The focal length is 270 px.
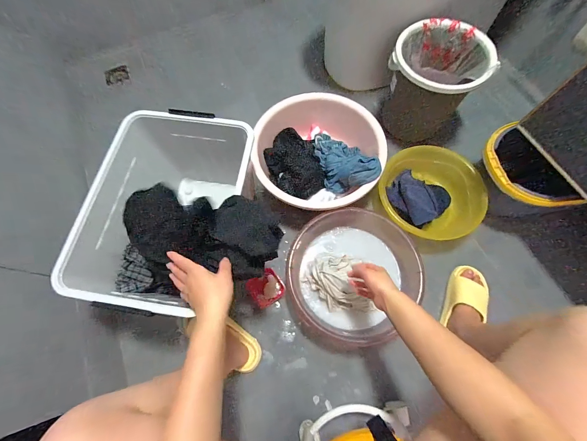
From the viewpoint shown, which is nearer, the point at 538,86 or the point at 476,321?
the point at 476,321

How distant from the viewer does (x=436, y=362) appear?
0.366 metres

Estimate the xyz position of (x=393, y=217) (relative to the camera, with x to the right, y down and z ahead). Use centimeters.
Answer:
(29.0, -0.9, 77.5)

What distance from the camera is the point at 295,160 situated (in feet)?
2.675

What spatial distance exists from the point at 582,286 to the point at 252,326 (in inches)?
34.49

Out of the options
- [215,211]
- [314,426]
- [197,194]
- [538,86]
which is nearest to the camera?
[215,211]

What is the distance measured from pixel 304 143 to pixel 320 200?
18.1 cm

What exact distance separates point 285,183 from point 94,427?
653mm

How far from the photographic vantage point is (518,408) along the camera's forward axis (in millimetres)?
278

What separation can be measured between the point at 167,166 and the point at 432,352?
74.3 cm

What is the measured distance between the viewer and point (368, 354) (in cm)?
73.0

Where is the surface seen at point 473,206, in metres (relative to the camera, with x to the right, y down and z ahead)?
(0.546, -0.043, 0.812)

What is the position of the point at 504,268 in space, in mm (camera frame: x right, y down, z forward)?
(625, 143, 794)

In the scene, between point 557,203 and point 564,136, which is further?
point 557,203

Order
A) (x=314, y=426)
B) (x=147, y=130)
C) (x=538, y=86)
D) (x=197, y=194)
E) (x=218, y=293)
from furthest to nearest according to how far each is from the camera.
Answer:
(x=538, y=86), (x=197, y=194), (x=147, y=130), (x=314, y=426), (x=218, y=293)

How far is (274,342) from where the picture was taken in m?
0.750

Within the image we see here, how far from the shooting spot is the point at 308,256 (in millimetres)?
758

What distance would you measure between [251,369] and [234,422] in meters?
0.117

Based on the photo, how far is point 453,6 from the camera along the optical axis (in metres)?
0.941

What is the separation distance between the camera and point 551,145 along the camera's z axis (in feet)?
2.016

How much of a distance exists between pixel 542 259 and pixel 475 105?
73.7 cm

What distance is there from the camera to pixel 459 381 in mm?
333

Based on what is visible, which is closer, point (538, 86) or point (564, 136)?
point (564, 136)
